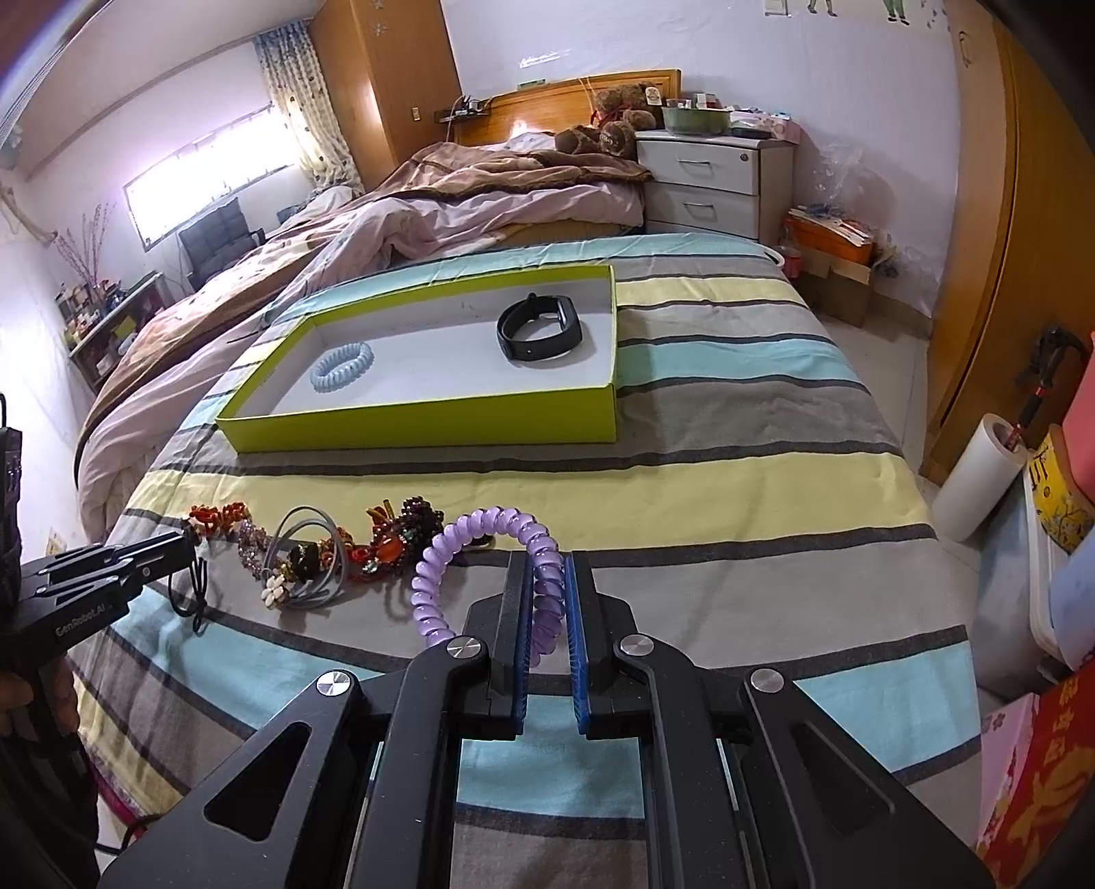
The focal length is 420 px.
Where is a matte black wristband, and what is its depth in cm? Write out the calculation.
Location: (519, 350)
Endpoints: (497, 334), (578, 317)
Size in the image = √((578 - 497)² + (334 - 317)²) = 83 px
Real size ≈ 5.5 cm
Distance = focal length × real size / size in the image = 420 × 5.5 / 83 = 27.8 cm
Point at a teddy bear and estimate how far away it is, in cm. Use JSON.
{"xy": [621, 112], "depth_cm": 108.8}
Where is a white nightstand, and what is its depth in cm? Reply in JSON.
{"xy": [712, 183], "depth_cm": 94.8}
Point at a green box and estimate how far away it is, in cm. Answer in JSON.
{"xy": [431, 338], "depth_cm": 31.0}
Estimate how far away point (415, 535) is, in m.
0.161
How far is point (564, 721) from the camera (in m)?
0.119
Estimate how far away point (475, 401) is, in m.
0.193
